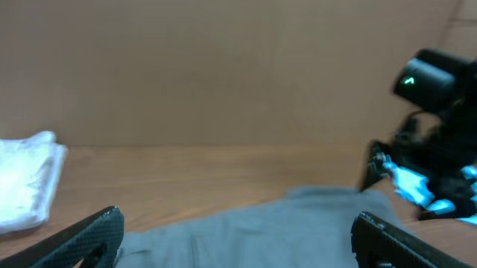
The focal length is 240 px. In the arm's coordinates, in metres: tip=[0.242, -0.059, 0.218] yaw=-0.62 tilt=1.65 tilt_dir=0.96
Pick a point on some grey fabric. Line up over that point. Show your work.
Grey fabric: at (288, 233)
Going straight down, the gripper lands: below the image
Offset right in the image ≈ 0.128 m
Offset up in the image ≈ 0.245 m
Image right, in the arm's axes = (cos(yaw), sin(yaw)) = (cos(-0.62), sin(-0.62)) = (0.814, -0.581)
Image up, in the arm's axes = (-sin(yaw), cos(yaw)) = (0.581, 0.814)
Move = offset right · image right + offset up · image up = 0.128 · (0.814, -0.581) + 0.245 · (0.581, 0.814) = (0.247, 0.125) m
Target = tip + move = (0.242, -0.059) + (0.247, 0.125) = (0.489, 0.066) m
Distance to move = √(0.247² + 0.125²) = 0.277 m
Lined up to begin with (within 0.02 m)? 0.277 ≥ 0.02, so no
